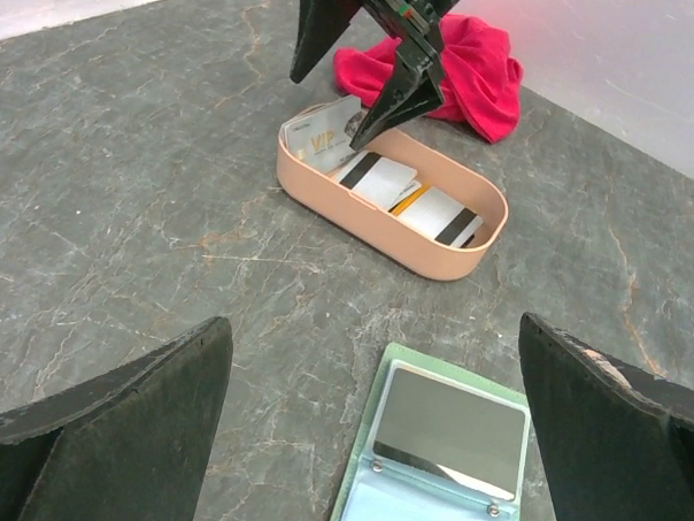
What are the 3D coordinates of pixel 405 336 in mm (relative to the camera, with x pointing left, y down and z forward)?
(-41, 53, 346)

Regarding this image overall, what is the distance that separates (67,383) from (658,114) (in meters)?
0.683

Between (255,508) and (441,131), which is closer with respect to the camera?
(255,508)

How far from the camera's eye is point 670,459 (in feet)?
0.222

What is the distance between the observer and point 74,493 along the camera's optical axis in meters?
0.074

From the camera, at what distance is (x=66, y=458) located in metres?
0.072

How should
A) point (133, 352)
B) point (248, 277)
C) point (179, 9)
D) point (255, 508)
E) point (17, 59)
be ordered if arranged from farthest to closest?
point (179, 9)
point (17, 59)
point (248, 277)
point (133, 352)
point (255, 508)

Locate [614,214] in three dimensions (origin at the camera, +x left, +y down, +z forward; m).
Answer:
(-0.276, -0.048, 0.495)

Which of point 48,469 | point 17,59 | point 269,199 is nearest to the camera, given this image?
point 48,469

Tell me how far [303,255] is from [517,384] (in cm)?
18.0

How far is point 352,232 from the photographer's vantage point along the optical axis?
39.3cm

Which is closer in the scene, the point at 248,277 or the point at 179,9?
the point at 248,277

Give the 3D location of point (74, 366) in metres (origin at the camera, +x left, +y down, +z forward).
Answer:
(0.154, 0.060, 0.290)

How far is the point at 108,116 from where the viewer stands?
0.433 metres

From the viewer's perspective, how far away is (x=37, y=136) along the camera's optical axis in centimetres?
40.1

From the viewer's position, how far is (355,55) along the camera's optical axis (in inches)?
20.56

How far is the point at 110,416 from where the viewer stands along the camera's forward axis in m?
0.083

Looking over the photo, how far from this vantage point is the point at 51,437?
7.0cm

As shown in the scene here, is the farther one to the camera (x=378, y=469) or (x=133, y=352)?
(x=133, y=352)

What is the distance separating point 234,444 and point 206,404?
0.166 m

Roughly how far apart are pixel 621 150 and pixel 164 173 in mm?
517

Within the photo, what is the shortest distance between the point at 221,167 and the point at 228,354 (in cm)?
30.1

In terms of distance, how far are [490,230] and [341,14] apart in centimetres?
20.7
